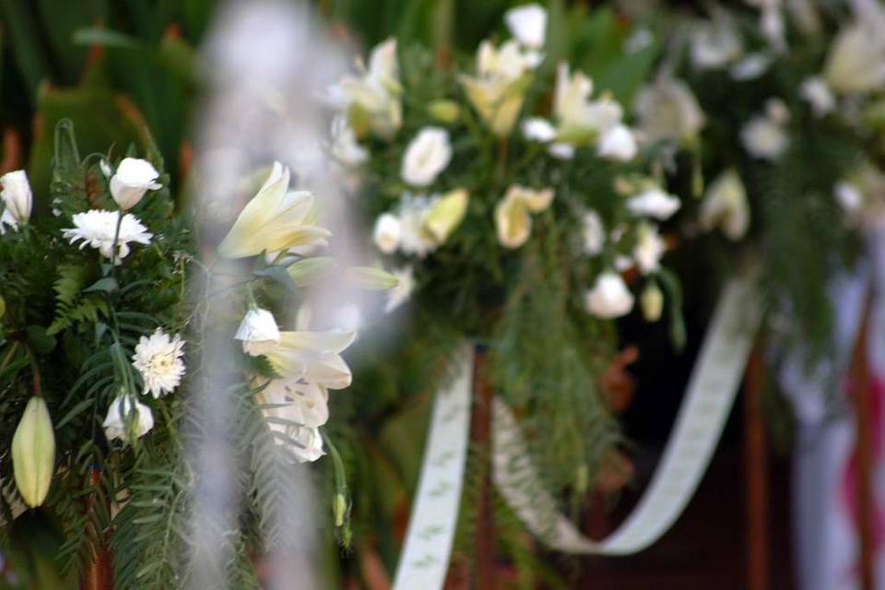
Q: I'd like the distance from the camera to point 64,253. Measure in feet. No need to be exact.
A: 5
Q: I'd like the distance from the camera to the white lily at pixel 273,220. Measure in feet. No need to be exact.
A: 5
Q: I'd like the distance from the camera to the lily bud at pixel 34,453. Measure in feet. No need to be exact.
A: 5
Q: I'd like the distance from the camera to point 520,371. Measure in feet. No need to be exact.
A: 8
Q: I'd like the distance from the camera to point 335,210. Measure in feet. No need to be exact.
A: 8
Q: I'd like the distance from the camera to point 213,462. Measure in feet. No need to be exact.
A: 5
